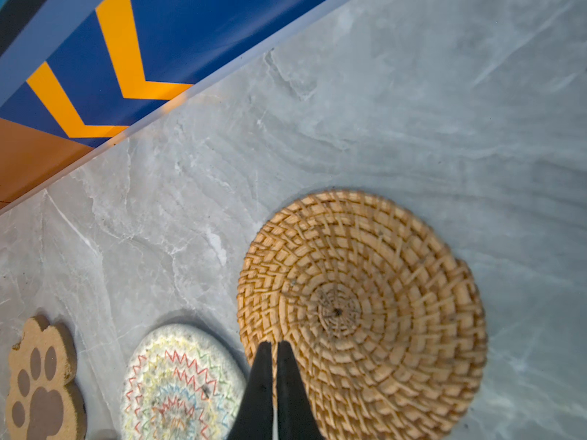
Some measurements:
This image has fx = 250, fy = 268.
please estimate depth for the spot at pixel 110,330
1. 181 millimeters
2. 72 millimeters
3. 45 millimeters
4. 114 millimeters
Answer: 1. 181 millimeters
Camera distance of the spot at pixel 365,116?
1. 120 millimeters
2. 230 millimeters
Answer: 1. 120 millimeters
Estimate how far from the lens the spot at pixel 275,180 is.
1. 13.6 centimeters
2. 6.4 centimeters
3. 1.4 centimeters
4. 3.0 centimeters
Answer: 1. 13.6 centimeters
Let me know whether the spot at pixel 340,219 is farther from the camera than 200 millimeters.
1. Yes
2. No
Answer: 2. No
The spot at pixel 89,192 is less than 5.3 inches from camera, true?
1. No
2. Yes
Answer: 1. No
